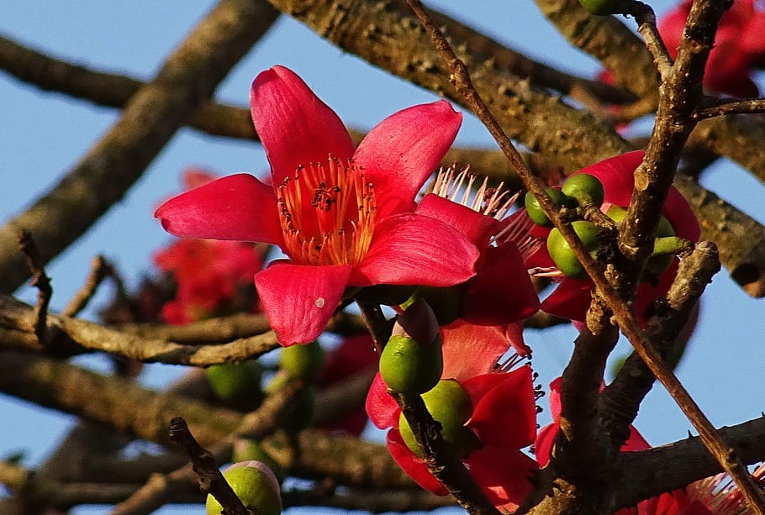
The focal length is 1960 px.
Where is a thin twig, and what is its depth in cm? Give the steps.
Position in the image: (38, 284)
Edges: (28, 232), (46, 344)
Size in pixels = sqrt((46 - 28)**2 + (344 - 232)**2) = 113 px
Physical size ~ 4.5 cm
Distance from the camera = focal length * physical size / size in pixels = 1960 * 4.5 / 113 = 78.1 cm
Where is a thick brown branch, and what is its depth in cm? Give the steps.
Position in the image: (662, 340)
Edges: (606, 431), (712, 243)
Size in pixels = sqrt((712 - 606)**2 + (431 - 243)**2) = 216 px
Physical size ~ 6.9 cm
Distance from the camera = focal length * physical size / size in pixels = 1960 * 6.9 / 216 = 62.6 cm
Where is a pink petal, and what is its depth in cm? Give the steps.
Position in the image: (224, 212)
Edges: (154, 213), (275, 212)
Size in pixels = sqrt((275 - 154)**2 + (213 - 212)**2) = 121 px
Physical size ~ 3.9 cm
Distance from the camera = focal length * physical size / size in pixels = 1960 * 3.9 / 121 = 63.2 cm
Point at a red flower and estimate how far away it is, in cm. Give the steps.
Position in the image: (329, 205)
Edges: (158, 210), (456, 230)
Size in pixels = sqrt((456 - 158)**2 + (230 - 210)**2) = 299 px
Physical size ~ 9.8 cm
Distance from the camera = focal length * physical size / size in pixels = 1960 * 9.8 / 299 = 64.2 cm
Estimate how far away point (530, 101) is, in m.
0.887
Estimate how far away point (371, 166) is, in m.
0.655
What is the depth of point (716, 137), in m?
0.929
